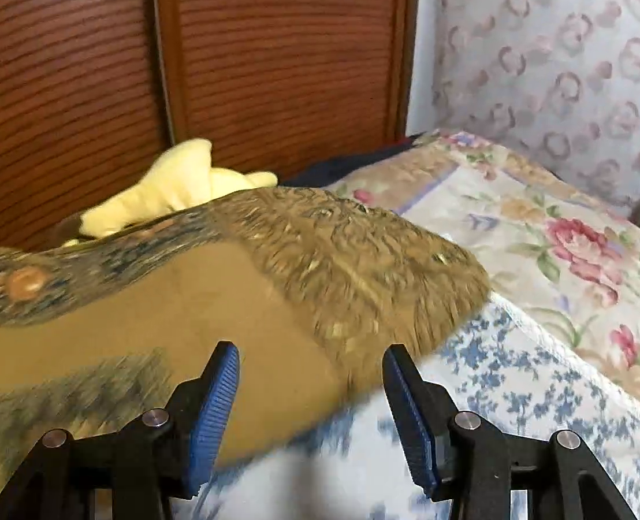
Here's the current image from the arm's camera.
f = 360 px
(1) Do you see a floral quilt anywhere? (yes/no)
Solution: Yes
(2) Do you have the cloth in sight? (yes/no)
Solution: Yes
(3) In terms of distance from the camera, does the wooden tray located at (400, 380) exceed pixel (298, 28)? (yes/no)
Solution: This photo doesn't show any wooden tray.
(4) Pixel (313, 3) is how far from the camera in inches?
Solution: About 25.9in
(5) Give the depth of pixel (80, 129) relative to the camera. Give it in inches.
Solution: About 19.7in
